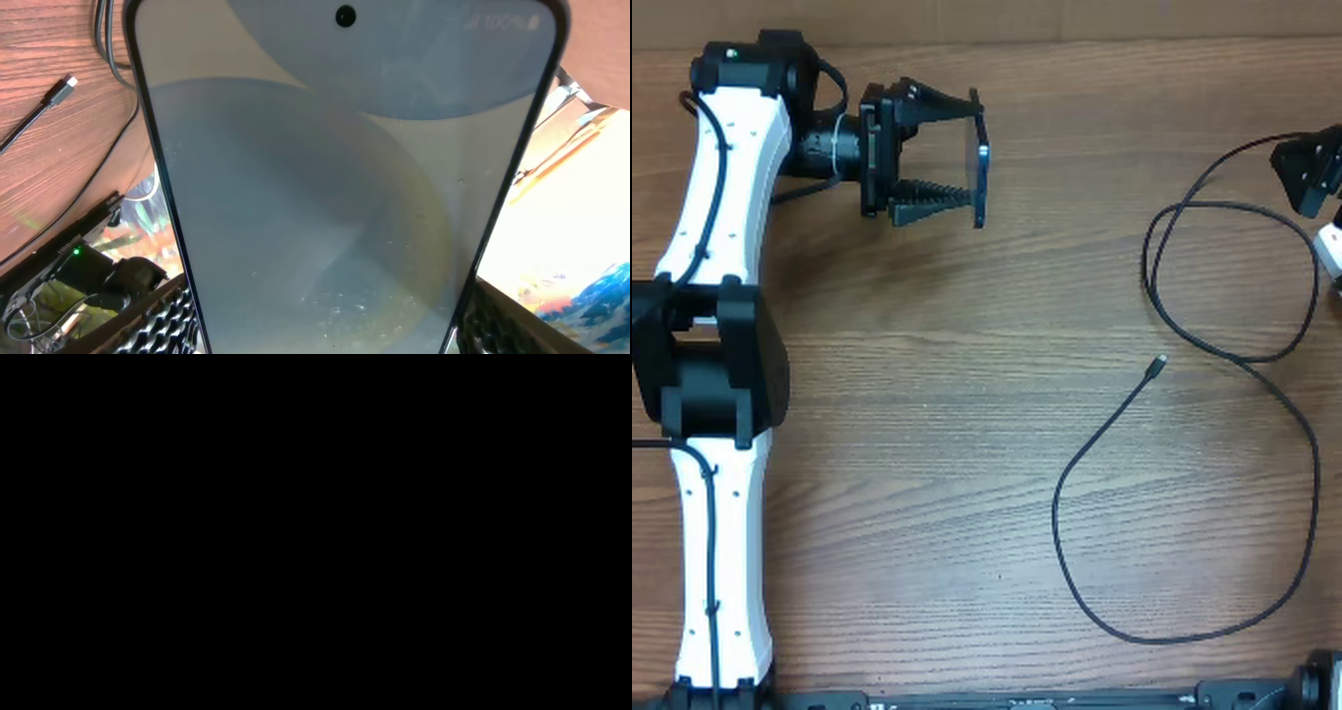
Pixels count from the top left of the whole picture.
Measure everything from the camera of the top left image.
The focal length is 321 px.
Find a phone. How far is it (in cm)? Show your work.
Location: (325, 198)
Endpoints: (161, 176), (513, 176)
Size in the image = 513 - 161 = 352 px
Physical size ~ 7.4 cm
Distance from the camera = focal length * physical size / size in the image = 321 * 7.4 / 352 = 6.7 cm
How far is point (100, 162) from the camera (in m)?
0.462
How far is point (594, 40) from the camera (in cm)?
56.2
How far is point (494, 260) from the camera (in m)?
1.109
